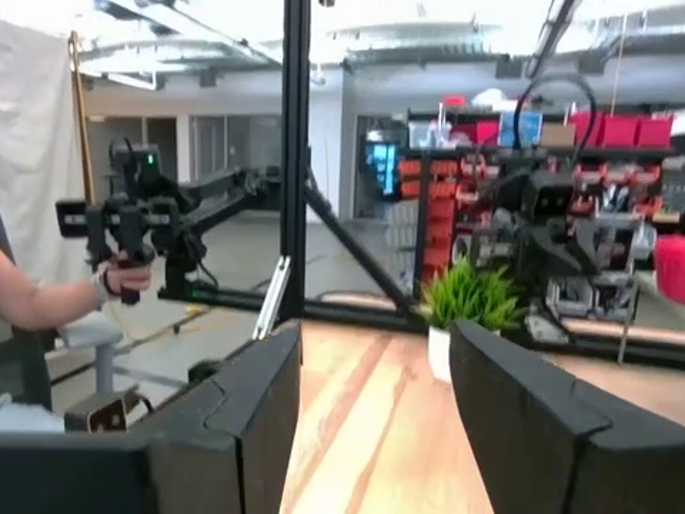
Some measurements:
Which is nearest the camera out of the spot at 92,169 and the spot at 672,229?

the spot at 672,229

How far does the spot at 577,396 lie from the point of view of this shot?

approx. 7 centimetres

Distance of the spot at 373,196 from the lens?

approx. 472 centimetres

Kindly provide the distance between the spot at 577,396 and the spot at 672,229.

approx. 252 centimetres

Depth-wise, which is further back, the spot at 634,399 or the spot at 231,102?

the spot at 231,102

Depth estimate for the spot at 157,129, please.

approx. 462 centimetres

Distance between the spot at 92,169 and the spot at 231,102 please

approx. 208 centimetres

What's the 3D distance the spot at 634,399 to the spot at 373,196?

approx. 423 centimetres

